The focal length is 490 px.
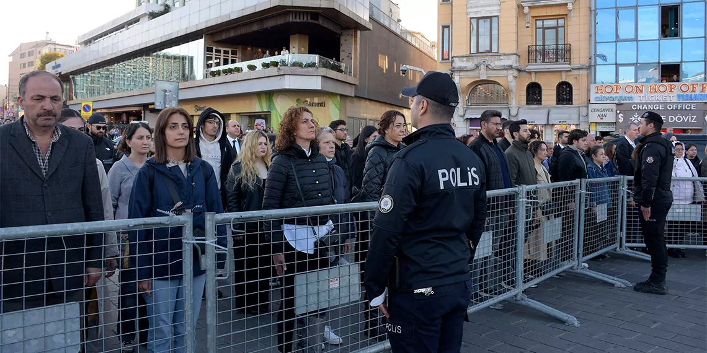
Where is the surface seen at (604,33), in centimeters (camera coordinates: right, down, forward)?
(1453, -832, 2852)

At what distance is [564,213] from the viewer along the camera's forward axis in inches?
244

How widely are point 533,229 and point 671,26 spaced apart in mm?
29136

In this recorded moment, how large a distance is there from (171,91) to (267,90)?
15390 millimetres

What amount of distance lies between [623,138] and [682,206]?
1908mm

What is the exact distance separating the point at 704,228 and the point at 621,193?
1.87 m

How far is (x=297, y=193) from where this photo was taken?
416 cm

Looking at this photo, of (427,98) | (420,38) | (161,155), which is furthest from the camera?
(420,38)

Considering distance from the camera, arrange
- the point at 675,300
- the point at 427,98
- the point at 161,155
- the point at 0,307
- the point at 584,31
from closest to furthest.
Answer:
the point at 0,307, the point at 427,98, the point at 161,155, the point at 675,300, the point at 584,31

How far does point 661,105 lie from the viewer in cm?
2733

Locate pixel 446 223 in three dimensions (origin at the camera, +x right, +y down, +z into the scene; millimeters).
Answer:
(489, 245, 2578)

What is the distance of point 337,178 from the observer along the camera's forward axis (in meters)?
4.91

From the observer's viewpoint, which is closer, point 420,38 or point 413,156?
point 413,156

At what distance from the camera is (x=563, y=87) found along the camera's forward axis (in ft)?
97.6

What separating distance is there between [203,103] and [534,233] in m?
29.6

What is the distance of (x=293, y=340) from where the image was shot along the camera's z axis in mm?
3318

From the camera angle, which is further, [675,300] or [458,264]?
[675,300]

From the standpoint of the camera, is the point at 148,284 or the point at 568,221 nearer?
the point at 148,284

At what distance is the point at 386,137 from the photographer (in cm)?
548

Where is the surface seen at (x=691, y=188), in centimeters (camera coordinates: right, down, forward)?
(573, 20, 834)

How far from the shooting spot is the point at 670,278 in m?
7.11

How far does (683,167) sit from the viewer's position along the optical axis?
9070 millimetres

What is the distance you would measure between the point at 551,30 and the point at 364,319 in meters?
29.9
